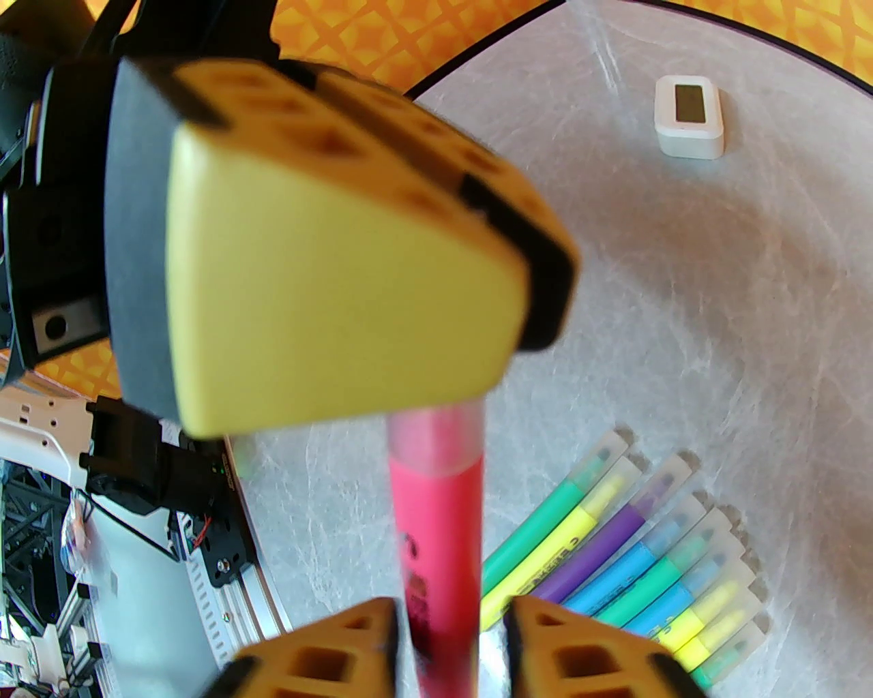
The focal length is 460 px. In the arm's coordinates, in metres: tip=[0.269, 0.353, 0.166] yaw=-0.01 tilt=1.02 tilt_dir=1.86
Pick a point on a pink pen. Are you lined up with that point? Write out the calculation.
Pink pen: pixel (440, 531)
Spot straight below the gripper: (451, 602)
Offset right in the image ≈ 0.013 m (measured in the arm's xy plane; from this camera angle, the point appears left of the landing spot)
Offset up in the image ≈ 0.012 m
Image right, in the arm's axes = (cos(yaw), sin(yaw)) = (cos(-0.01), sin(-0.01)) = (1.000, -0.010)
Image up, in the arm's axes = (-sin(yaw), cos(yaw)) = (0.010, 1.000)
Move = offset right · image right + offset up · image up = 0.013 · (1.000, -0.010) + 0.012 · (0.010, 1.000) = (0.013, 0.012) m
Target = tip + move = (0.269, 0.353) + (0.013, 0.012) = (0.282, 0.365) m
Distance to move = √(0.013² + 0.012²) = 0.018 m
Lined up (within 0.02 m)? 0.018 < 0.02, so yes
